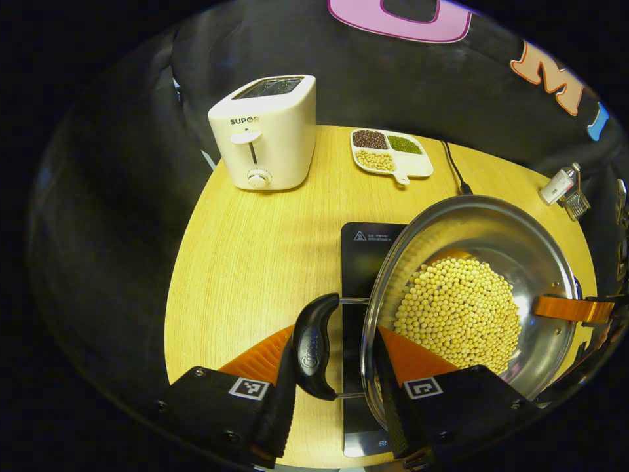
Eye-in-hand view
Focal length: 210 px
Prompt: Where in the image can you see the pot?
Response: column 474, row 295

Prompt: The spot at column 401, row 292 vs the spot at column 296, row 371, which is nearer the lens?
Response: spot at column 296, row 371

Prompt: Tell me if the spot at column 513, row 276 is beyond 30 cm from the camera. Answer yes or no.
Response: no

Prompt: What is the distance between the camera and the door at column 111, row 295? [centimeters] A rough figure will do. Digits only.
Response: no door in this image

